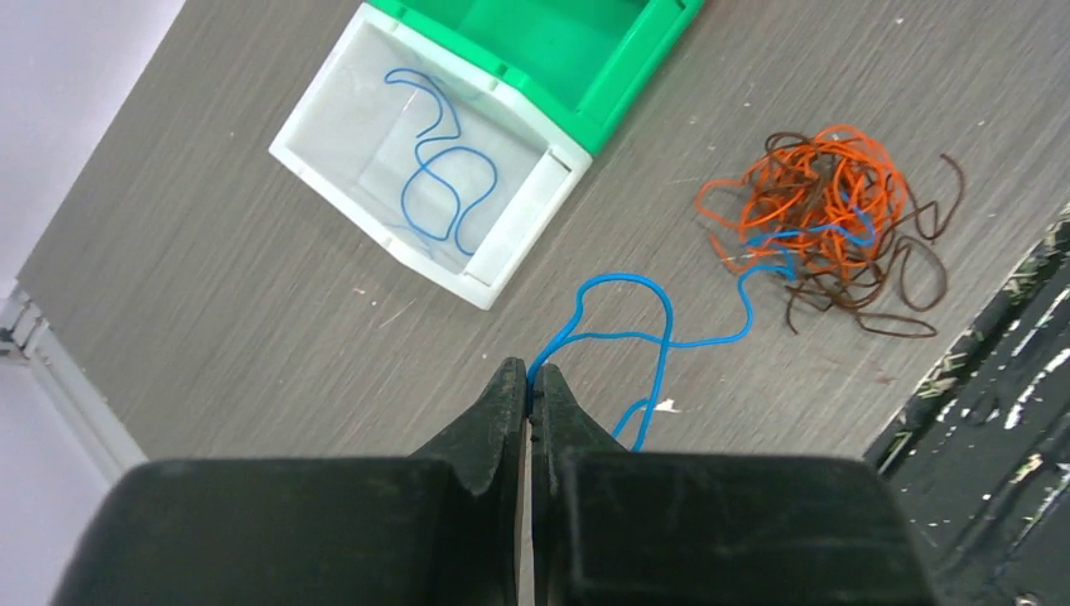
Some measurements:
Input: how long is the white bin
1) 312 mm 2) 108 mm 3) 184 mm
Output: 3
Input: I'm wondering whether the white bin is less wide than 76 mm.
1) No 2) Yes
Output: 1
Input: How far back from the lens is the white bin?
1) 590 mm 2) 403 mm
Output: 2
